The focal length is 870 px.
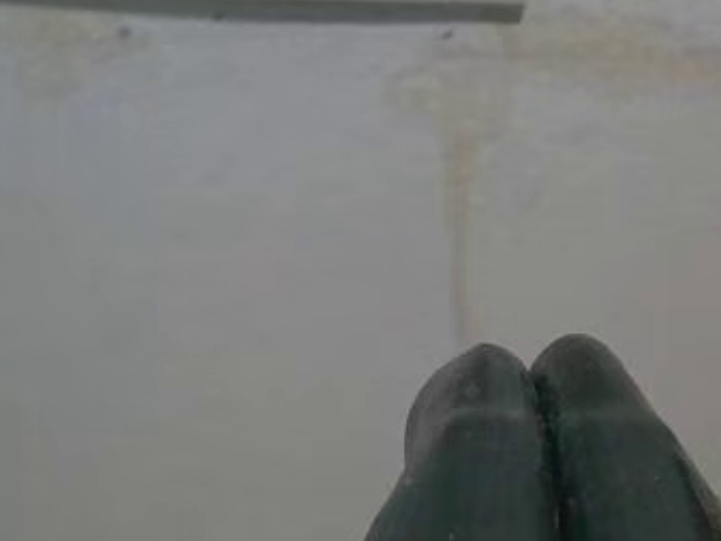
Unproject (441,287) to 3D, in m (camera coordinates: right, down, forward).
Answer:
(0.045, 0.010, 0.470)

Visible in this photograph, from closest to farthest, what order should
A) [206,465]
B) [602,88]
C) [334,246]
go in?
1. [602,88]
2. [334,246]
3. [206,465]

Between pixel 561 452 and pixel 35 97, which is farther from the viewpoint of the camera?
pixel 35 97

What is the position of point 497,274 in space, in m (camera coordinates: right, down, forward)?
(0.074, 0.003, 0.459)

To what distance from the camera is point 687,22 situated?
0.386m

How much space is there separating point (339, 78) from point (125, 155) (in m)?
0.130

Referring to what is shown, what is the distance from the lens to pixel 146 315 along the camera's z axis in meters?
0.524

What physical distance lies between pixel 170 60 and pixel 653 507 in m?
0.428

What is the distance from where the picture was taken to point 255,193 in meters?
0.475

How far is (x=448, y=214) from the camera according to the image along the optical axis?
0.453 meters

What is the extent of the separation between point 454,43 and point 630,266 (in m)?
0.144

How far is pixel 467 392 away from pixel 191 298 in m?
0.445

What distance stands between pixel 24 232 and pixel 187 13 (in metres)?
0.168

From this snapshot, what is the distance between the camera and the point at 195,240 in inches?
19.51

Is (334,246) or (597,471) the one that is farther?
(334,246)

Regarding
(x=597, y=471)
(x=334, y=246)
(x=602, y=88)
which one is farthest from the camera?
(x=334, y=246)

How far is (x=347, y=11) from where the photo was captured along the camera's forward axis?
0.422 m

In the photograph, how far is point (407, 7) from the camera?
0.413 metres

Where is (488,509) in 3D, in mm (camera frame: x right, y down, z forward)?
(10, 18, 63)

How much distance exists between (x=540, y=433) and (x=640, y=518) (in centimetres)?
1.4

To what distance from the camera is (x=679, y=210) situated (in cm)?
42.2

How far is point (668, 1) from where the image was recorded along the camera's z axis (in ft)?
1.260

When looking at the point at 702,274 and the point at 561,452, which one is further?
the point at 702,274
